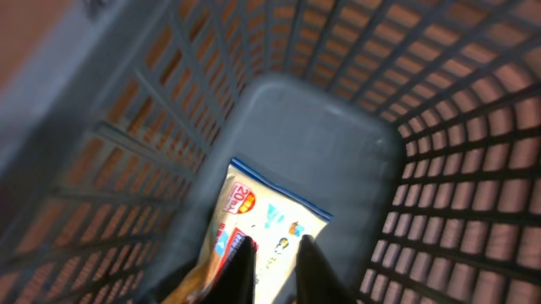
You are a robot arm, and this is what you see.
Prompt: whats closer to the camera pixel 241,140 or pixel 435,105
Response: Pixel 435,105.

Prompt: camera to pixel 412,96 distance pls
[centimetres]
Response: 30.1 cm.

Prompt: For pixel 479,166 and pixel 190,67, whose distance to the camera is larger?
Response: Pixel 479,166.

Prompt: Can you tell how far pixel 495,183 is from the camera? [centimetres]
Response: 22.2 cm.

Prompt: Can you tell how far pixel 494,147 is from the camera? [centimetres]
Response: 23.8 cm.

